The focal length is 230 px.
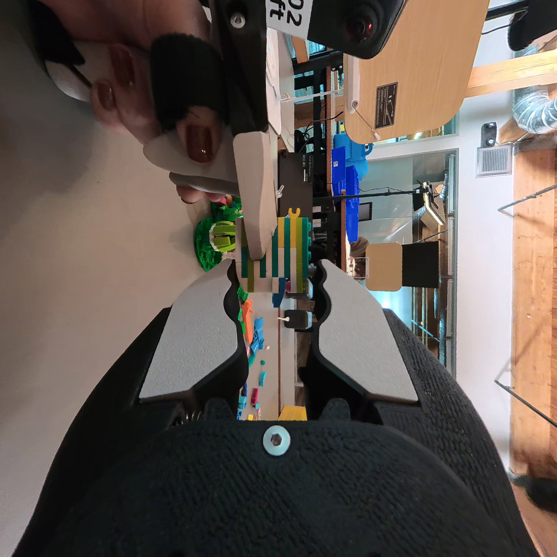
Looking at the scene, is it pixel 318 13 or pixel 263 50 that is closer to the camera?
pixel 263 50

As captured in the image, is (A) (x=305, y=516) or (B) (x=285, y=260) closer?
(A) (x=305, y=516)

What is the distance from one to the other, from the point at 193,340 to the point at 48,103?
0.153 meters

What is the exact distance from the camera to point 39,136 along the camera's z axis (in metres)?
0.119

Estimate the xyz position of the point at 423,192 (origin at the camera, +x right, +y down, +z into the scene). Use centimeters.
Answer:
(93.3, -55.1, 149.8)

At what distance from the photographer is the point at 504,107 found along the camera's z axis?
3.153 meters

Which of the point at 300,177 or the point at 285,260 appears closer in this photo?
the point at 285,260

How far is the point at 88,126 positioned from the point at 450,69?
0.598m

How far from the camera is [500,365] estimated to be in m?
3.264

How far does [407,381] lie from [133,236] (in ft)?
0.618

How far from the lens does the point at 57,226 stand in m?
0.127

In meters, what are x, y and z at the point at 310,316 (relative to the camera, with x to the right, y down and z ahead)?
(0.082, 0.098, 0.604)

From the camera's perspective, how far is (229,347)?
76 mm

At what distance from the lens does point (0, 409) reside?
4.17 inches

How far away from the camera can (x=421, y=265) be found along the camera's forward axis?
1.496 metres

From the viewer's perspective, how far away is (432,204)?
151.7cm

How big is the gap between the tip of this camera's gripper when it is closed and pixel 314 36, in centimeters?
14.5

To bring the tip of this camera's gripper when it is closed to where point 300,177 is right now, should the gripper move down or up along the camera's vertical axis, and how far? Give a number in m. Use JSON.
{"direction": "up", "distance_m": 0.268}

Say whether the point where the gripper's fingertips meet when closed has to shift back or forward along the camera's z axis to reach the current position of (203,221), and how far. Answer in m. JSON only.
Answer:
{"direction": "forward", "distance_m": 0.107}

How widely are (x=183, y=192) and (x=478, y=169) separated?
176.83 inches

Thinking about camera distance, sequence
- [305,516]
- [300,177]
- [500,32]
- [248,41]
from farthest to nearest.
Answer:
[500,32] → [300,177] → [248,41] → [305,516]

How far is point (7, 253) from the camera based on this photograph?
0.355 ft

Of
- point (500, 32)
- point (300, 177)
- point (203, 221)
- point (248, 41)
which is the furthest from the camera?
point (500, 32)

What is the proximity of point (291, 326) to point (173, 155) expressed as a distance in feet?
1.703

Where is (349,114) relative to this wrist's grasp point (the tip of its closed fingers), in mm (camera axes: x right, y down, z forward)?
(142, -318, 320)

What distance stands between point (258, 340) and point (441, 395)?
357 mm

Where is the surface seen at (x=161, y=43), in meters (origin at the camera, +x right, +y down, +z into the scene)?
(-0.042, -0.085, 0.085)
